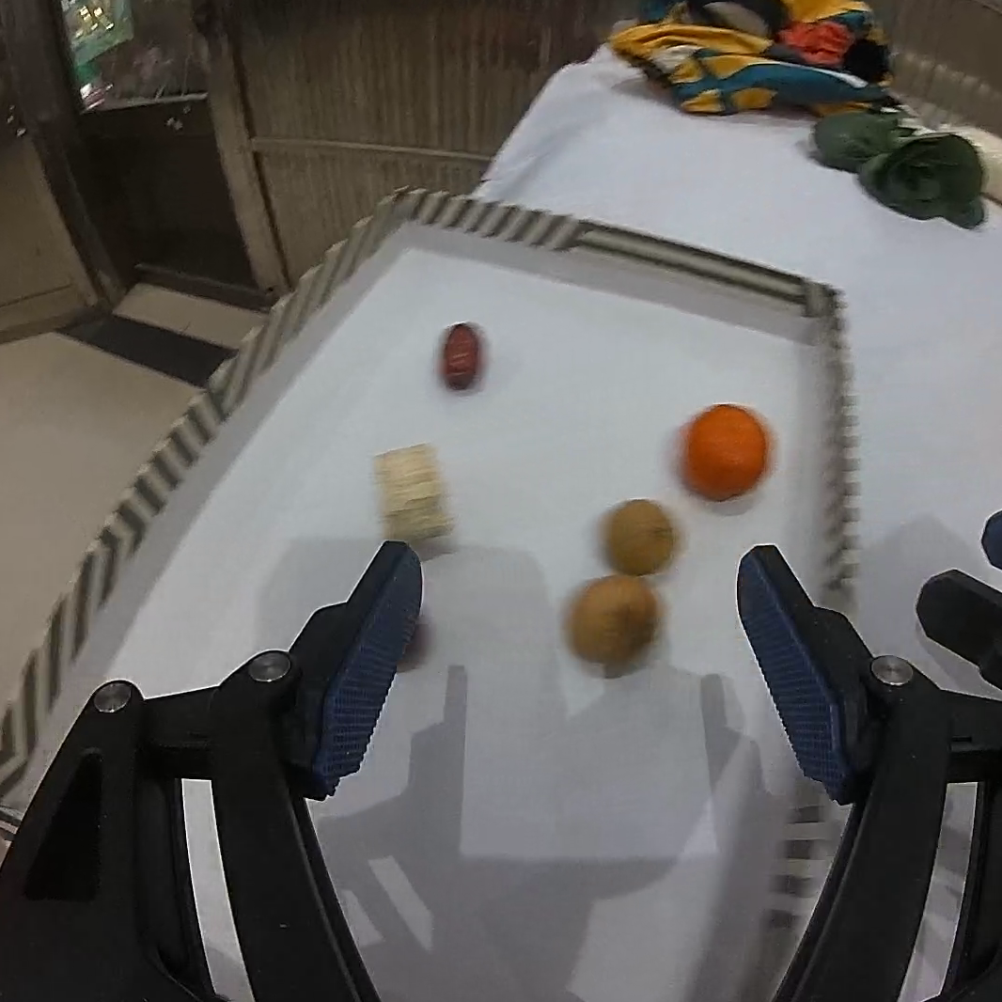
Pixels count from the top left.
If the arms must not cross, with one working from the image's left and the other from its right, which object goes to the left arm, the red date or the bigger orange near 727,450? the red date
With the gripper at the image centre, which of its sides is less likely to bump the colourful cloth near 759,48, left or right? left
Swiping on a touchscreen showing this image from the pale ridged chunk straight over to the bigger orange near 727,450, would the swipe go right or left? right
